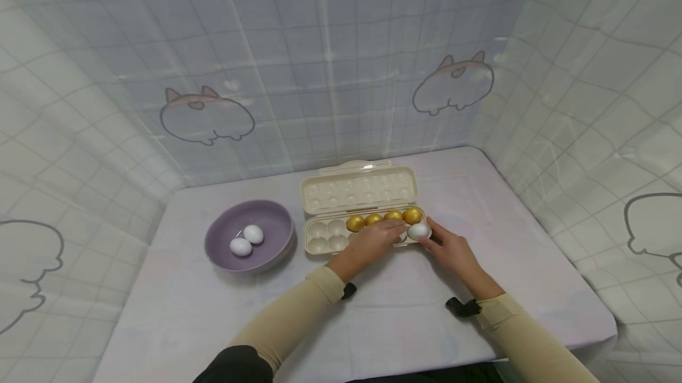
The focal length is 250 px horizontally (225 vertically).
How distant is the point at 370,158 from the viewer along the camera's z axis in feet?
2.616

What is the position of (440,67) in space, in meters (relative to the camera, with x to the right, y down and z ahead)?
(0.207, -0.315, 0.567)

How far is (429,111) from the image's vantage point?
0.673 meters

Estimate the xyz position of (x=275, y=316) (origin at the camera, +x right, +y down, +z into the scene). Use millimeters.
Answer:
(-117, 215, 385)

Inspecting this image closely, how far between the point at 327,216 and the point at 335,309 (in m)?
0.235

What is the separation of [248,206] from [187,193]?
0.329 meters

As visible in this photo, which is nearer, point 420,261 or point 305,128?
point 420,261

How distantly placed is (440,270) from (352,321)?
21.9cm

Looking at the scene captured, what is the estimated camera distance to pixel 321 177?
2.114 ft

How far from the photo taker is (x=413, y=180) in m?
0.648

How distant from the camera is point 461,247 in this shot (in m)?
0.512

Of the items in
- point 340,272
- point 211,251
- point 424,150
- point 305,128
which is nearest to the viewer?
point 340,272

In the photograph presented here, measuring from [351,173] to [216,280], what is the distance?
434 mm

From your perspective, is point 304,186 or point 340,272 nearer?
point 340,272

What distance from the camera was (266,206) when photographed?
0.629 meters

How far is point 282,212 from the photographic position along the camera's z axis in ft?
2.082

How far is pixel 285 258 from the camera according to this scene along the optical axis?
0.594 metres

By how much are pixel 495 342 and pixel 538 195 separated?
386mm

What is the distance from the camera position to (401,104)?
64.1 centimetres

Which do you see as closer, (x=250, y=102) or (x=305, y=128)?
(x=250, y=102)

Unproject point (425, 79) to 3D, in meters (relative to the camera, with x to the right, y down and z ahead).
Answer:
(0.178, -0.294, 0.586)

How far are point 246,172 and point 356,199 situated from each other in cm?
37.7

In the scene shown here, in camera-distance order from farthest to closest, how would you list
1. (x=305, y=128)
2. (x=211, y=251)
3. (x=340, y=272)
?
(x=305, y=128) → (x=211, y=251) → (x=340, y=272)
